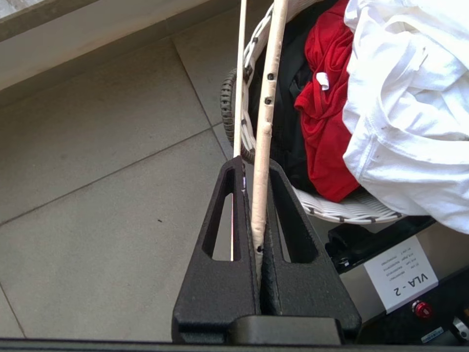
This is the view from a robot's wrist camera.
Operator: the label at pixel (400, 272) broader than 3 inches
True or false?
Robot: True
Operator: Who's closer to the camera, the label at pixel (400, 272) or the black garment at pixel (293, 72)?
Robot: The black garment is nearer.
Operator: How far off is the red garment at pixel (320, 104) from whoever took this picture, in inches?
Robot: Maybe 16.6 inches.
